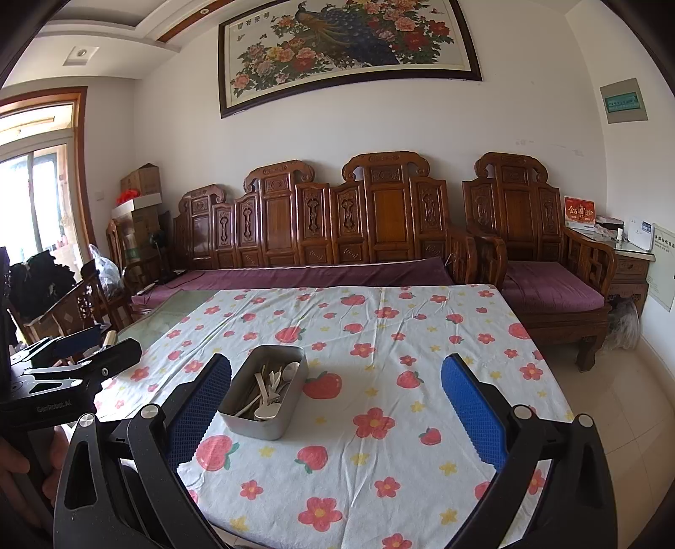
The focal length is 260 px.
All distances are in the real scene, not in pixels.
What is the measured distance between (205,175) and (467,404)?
2158 mm

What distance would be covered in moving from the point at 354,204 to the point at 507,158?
100.9cm

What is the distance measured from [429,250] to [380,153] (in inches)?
25.50

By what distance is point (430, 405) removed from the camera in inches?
16.01

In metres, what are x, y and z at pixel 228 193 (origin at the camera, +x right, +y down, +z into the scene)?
(-0.805, -0.683, 1.736)

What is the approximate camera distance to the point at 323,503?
0.859ft

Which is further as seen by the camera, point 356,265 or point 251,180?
point 251,180

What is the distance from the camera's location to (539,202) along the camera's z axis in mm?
1165

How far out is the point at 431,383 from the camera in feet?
1.496

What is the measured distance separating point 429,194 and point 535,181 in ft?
2.358

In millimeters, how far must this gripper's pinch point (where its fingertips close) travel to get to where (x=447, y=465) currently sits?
321

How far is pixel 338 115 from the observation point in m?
1.374

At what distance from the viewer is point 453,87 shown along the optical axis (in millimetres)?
1124

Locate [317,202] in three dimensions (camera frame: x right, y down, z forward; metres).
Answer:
(-0.115, -0.507, 1.554)

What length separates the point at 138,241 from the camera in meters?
1.634

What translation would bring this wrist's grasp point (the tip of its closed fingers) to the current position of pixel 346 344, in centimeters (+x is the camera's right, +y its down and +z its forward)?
(2.5, 10.8, 48.9)

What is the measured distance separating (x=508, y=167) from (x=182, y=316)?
1.835 meters

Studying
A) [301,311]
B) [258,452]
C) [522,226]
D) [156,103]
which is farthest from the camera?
[156,103]

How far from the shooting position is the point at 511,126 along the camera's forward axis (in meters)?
1.110

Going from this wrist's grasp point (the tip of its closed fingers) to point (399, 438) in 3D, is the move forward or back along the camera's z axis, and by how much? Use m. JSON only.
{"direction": "forward", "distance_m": 0.224}

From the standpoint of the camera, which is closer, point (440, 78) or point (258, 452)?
point (258, 452)

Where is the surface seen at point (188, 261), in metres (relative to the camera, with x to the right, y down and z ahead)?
(-1.214, -0.196, 1.895)

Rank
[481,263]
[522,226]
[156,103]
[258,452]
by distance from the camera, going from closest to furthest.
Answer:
[258,452] < [481,263] < [522,226] < [156,103]

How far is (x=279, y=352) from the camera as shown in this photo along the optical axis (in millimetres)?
553

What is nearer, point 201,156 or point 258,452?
point 258,452

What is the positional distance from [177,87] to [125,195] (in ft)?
3.509

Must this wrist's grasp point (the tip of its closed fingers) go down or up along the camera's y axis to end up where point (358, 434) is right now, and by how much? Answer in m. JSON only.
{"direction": "down", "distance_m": 0.207}
